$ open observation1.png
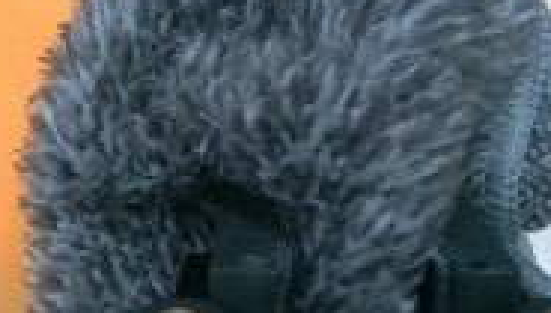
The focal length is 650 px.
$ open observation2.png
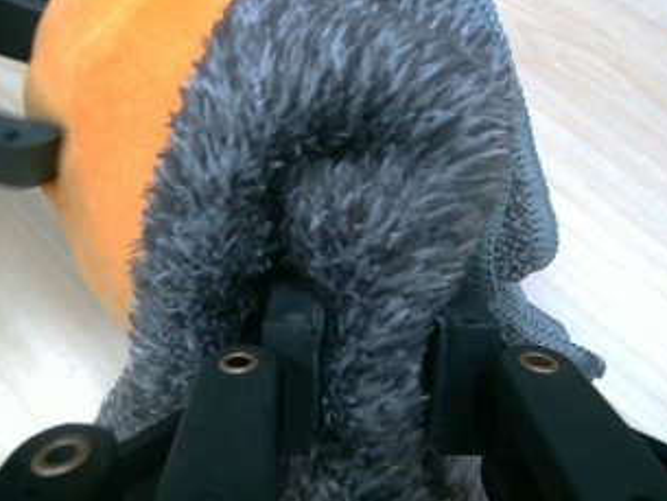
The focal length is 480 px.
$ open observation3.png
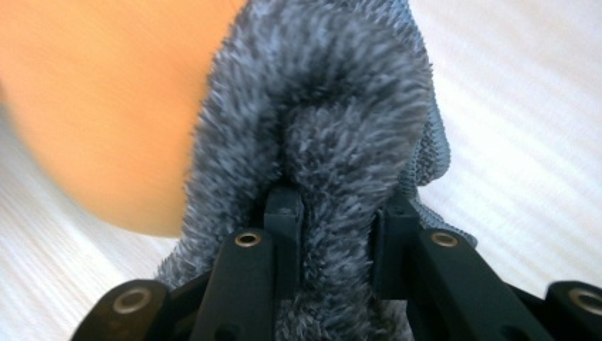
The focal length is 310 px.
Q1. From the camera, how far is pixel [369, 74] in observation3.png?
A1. around 7.4 cm

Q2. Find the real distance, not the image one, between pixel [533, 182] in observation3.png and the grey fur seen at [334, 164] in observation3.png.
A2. around 14.6 cm

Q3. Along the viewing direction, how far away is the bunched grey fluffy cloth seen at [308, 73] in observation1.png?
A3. around 7.8 cm

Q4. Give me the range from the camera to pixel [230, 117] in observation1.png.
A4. around 8.0 cm

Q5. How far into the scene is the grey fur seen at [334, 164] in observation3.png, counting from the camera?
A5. around 7.8 cm

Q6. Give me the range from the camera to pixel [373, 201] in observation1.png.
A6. around 7.8 cm

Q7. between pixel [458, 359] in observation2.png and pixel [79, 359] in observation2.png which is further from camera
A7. pixel [79, 359] in observation2.png

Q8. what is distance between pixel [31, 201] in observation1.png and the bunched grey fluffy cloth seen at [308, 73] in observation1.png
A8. around 4.6 cm

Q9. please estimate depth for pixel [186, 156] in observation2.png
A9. around 8.0 cm

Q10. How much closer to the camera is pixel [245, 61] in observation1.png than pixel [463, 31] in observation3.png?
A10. 10.7 cm

